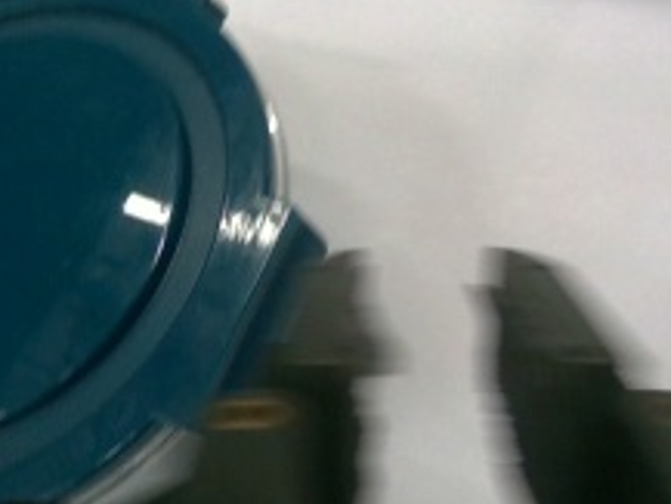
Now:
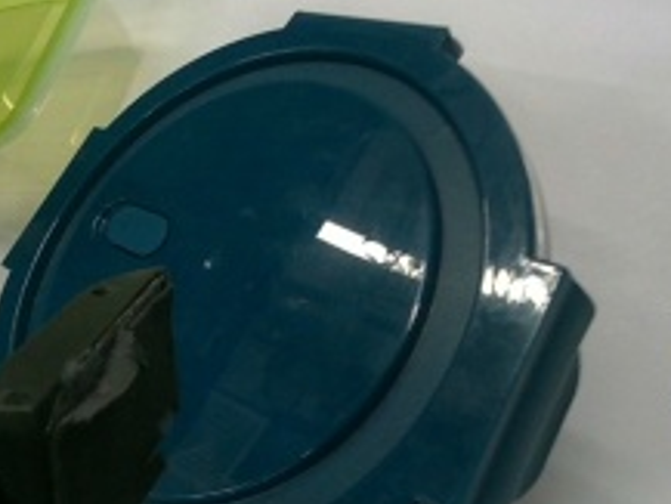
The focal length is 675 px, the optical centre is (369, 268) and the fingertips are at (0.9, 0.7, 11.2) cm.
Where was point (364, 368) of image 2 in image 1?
[109, 304]
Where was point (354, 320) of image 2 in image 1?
[101, 260]
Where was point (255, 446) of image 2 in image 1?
[1, 382]
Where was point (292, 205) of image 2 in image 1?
[46, 154]
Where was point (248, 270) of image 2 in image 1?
[0, 216]
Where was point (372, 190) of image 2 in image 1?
[126, 140]
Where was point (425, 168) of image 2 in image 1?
[179, 121]
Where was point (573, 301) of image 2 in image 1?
[302, 235]
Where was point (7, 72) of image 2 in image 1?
out of view
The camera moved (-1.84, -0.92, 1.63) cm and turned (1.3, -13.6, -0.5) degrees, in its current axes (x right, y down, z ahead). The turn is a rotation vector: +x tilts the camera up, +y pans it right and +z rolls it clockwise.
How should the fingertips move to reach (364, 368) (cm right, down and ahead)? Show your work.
In image 1: (109, 304)
Lens distortion: small
Without the rotation = (109, 304) rotated by (-1.3, 13.6, 0.5) degrees = (280, 315)
Shift in x = 280 - 364 = -84 px
Pixels from centre = 280 - 369 = -89 px
Depth = (focal length * move right - pixels from centre * move ahead) / shift = (675 * (-1.84) - (-89) * 1.63) / (-84) = (-1242 - (-145.07)) / (-84) = -1096.93 / (-84) = 13.1 cm
Right of the camera = (x - centre x) * depth / focal length = (364 - 369) * 13.1 / 675 = -0.1 cm
Down from the camera = (y - centre y) * depth / focal length = (368 - 268) * 13.1 / 675 = 1.9 cm
Offset = (right, down, depth) - fingertips = (-0.1, 1.9, 13.1) - (0.9, 0.7, 11.2) = (-1.0, 1.2, 1.9) cm
Would the fingertips close on that exact spot? no
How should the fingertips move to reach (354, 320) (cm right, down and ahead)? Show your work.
In image 1: (101, 260)
Lens distortion: small
Without the rotation = (101, 260) rotated by (-1.3, 13.6, 0.5) degrees = (273, 274)
Shift in x = 273 - 354 = -81 px
Pixels from centre = 273 - 369 = -96 px
Depth = (focal length * move right - pixels from centre * move ahead) / shift = (675 * (-1.84) - (-96) * 1.63) / (-81) = (-1242 - (-156.48)) / (-81) = -1085.52 / (-81) = 13.4 cm
Right of the camera = (x - centre x) * depth / focal length = (354 - 369) * 13.4 / 675 = -0.3 cm
Down from the camera = (y - centre y) * depth / focal length = (320 - 268) * 13.4 / 675 = 1.0 cm
Offset = (right, down, depth) - fingertips = (-0.3, 1.0, 13.4) - (0.9, 0.7, 11.2) = (-1.2, 0.3, 2.2) cm
Would the fingertips close on that exact spot? no
